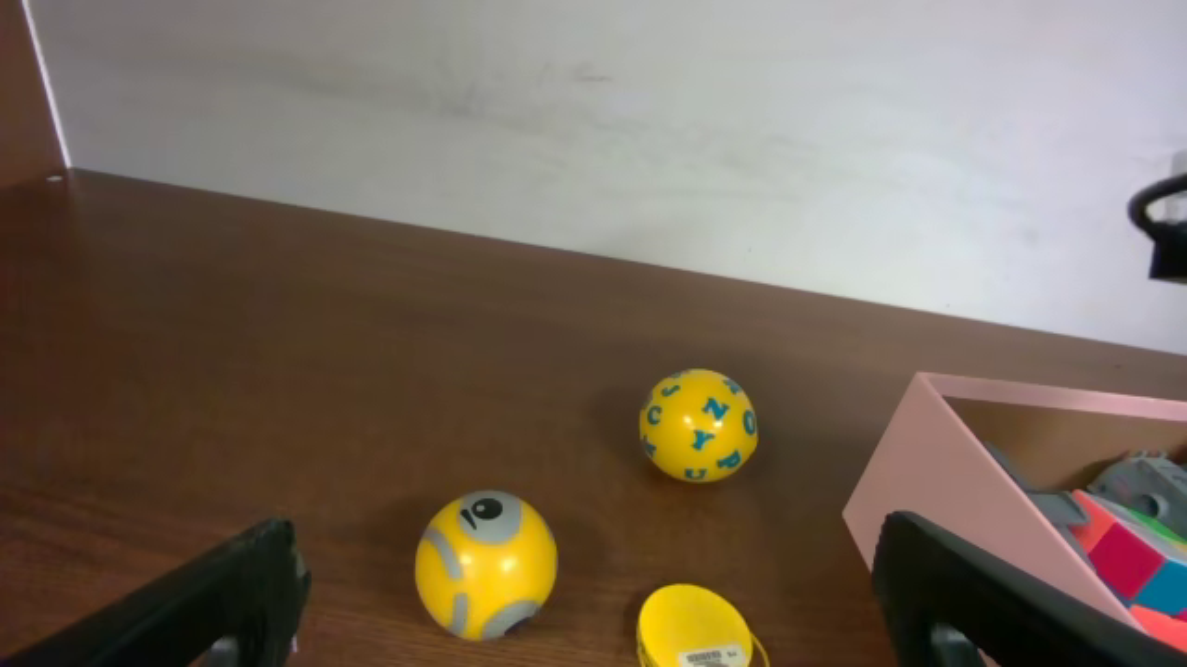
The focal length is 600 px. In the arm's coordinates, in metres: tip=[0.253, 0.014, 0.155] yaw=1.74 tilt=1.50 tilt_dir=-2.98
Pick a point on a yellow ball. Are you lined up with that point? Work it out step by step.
Yellow ball: at (488, 545)
Where the gripper would land if lowered vertically: below the image
Offset right in the image ≈ -0.023 m
Offset up in the image ≈ 0.090 m
Image right, in the arm's axes = (cos(yaw), sin(yaw)) = (cos(1.74), sin(1.74)) = (-0.168, 0.986)
Image up, in the arm's axes = (-sin(yaw), cos(yaw)) = (-0.986, -0.168)
Move = offset right * image right + offset up * image up = -0.023 * (-0.168, 0.986) + 0.090 * (-0.986, -0.168) = (-0.085, -0.038) m
New position = tip + move = (0.253, 0.014) + (-0.085, -0.038) = (0.168, -0.024) m
Distance to move = sqrt((-0.085)^2 + (-0.038)^2) = 0.093 m
Lined up (within 0.02 m)? 0.093 >= 0.02, so no
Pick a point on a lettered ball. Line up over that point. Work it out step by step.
Lettered ball: at (698, 423)
Where the gripper would land if lowered vertically: below the image
Offset right in the image ≈ 0.072 m
Offset up in the image ≈ 0.186 m
Image right, in the arm's axes = (cos(yaw), sin(yaw)) = (cos(1.74), sin(1.74)) = (-0.168, 0.986)
Image up, in the arm's axes = (-sin(yaw), cos(yaw)) = (-0.986, -0.168)
Move = offset right * image right + offset up * image up = 0.072 * (-0.168, 0.986) + 0.186 * (-0.986, -0.168) = (-0.195, 0.040) m
New position = tip + move = (0.253, 0.014) + (-0.195, 0.040) = (0.058, 0.054) m
Distance to move = sqrt((-0.195)^2 + 0.040^2) = 0.199 m
Lined up to begin with (within 0.02 m)? 0.199 >= 0.02, so no
